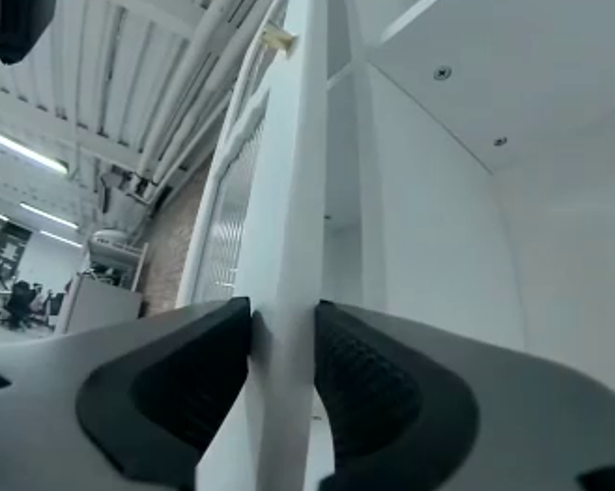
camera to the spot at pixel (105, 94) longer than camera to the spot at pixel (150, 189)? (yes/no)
no
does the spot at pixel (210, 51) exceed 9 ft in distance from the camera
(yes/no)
no
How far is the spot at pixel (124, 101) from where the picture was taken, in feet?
6.2
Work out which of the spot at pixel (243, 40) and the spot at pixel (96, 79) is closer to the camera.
spot at pixel (243, 40)
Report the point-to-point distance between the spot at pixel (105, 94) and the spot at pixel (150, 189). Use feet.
3.3
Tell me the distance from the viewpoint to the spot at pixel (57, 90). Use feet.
5.6
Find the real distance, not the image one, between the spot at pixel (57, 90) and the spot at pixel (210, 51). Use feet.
6.1
